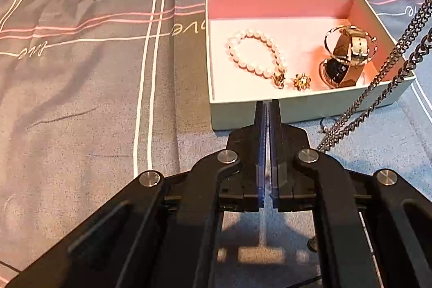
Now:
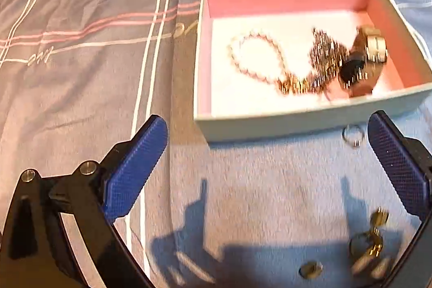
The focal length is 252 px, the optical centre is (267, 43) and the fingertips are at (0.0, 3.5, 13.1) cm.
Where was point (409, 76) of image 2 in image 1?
[387, 72]
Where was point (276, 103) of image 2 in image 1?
[274, 93]
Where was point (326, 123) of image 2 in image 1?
[316, 111]
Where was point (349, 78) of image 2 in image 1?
[334, 73]
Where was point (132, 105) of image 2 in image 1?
[135, 98]
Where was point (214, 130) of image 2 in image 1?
[222, 115]
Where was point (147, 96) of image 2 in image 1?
[150, 89]
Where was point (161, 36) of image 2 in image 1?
[159, 34]
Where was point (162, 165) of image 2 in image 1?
[172, 153]
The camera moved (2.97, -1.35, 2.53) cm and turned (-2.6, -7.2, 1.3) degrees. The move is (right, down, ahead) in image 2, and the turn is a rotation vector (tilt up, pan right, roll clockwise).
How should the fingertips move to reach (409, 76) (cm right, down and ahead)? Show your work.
Match in image 1: (387, 72)
Lens distortion: too large to triangulate
Depth by eye ≈ 21.9 cm
Right of the camera ≈ 14.0 cm
Down from the camera ≈ 3.3 cm
From the fingertips = (right, down, depth) - fingertips = (14.0, 3.3, 21.9) - (0.0, 3.5, 13.1) = (14.0, -0.2, 8.8) cm
Is that point where the fingertips would close? no
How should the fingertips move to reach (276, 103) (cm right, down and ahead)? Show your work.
Match in image 1: (274, 93)
Lens distortion: small
With the camera's turn undone = (274, 93) rotated by (2.6, 7.2, -1.3) degrees = (307, 81)
Parallax in x = 307 - 276 = 31 px
Pixels from centre = 307 - 267 = 40 px
Depth = (focal length × move right - pixels from centre × move ahead) / parallax = (252 × 2.97 - 40 × 2.53) / 31 = (748.44 - 101.2) / 31 = 647.24 / 31 = 20.9 cm
Right of the camera = (x - centre x) × depth / focal length = (276 - 267) × 20.9 / 252 = 0.7 cm
Down from the camera = (y - centre y) × depth / focal length = (103 - 43) × 20.9 / 252 = 5.0 cm
From the fingertips = (right, down, depth) - fingertips = (0.7, 5.0, 20.9) - (0.0, 3.5, 13.1) = (0.7, 1.5, 7.8) cm
Is that point where the fingertips would close? no
